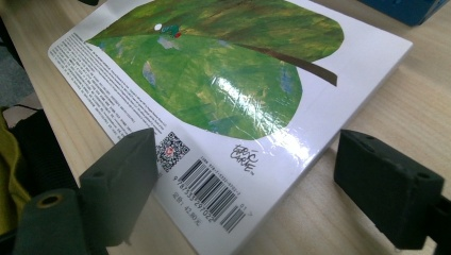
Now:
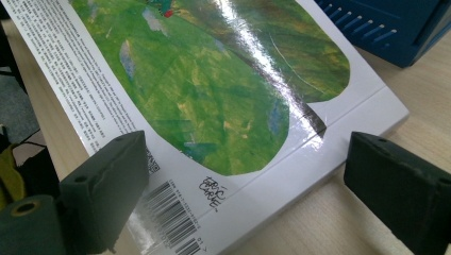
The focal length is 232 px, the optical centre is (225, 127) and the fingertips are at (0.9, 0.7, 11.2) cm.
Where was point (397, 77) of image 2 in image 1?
[405, 36]
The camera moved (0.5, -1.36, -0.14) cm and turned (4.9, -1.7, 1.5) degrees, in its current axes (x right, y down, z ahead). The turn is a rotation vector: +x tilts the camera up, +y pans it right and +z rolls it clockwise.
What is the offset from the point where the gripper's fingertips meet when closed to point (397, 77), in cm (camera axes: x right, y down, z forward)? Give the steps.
Same point in image 1: (405, 36)
Lens distortion: small
Corrected for the turn = (405, 36) rotated by (-4.9, 1.7, -1.5) degrees = (408, 52)
Disparity in y = 52 − 77 = -25 px
Pixels from centre = 52 − 127 = -75 px
Depth = (focal length × move down − pixels from centre × move ahead) / disparity = (232 × (-1.36) − (-75) × (-0.14)) / (-25) = (-315.52 − 10.5) / (-25) = -326.02 / (-25) = 13.0 cm
Right of the camera ≈ 9.8 cm
Down from the camera ≈ -2.8 cm
From the fingertips = (right, down, depth) − fingertips = (9.8, -2.8, 13.0) − (0.9, 0.7, 11.2) = (8.9, -3.5, 1.8) cm
Would the fingertips close on that exact spot? no
